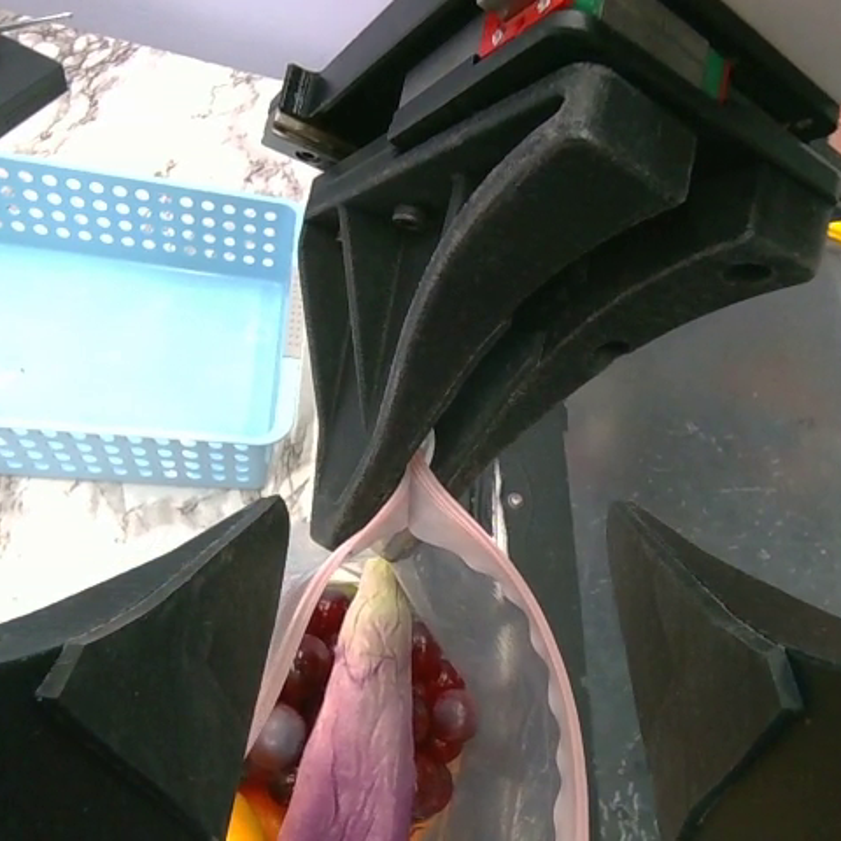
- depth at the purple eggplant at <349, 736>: 19 centimeters
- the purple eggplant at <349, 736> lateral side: Left
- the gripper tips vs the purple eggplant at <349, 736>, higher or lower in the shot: Higher
